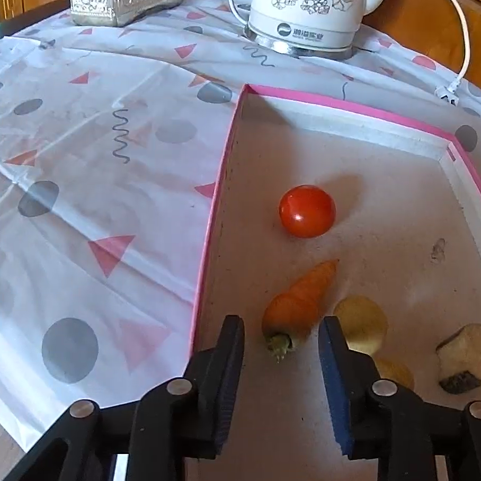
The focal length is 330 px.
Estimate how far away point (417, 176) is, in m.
0.241
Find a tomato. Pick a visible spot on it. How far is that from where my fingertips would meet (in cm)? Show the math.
Where the fingertips would meet: at (278, 323), depth: about 13.1 cm
Tomato: at (306, 208), depth: about 16.5 cm
Ahead = object depth - fingertip depth = 16.5 - 13.1 = 3.4 cm
Right of the fingertips: about 1.4 cm
Down from the fingertips: about -5.0 cm
Distance = sqrt(ahead^2 + right^2 + down^2) = sqrt(3.4^2 + 1.4^2 + (-5.0)^2) = 6.2 cm
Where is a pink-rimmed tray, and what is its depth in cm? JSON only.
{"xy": [418, 237], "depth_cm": 20.1}
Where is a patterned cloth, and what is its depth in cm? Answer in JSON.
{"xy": [50, 162], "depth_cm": 18.0}
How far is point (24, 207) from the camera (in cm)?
15.4
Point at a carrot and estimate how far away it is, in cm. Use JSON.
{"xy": [292, 313], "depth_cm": 13.0}
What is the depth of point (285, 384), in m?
0.130
